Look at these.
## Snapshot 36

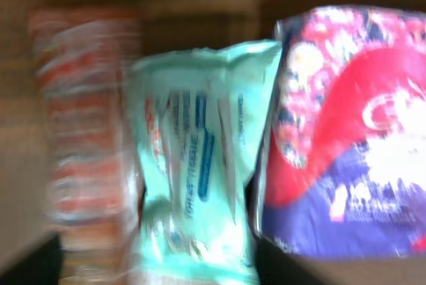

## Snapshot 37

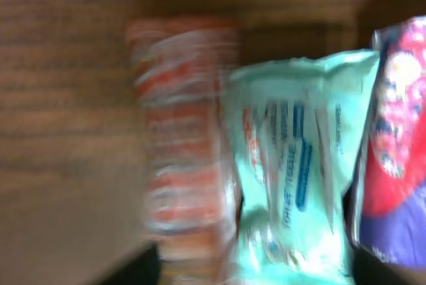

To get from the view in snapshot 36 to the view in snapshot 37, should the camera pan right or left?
left
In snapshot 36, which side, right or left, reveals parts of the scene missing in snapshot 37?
right
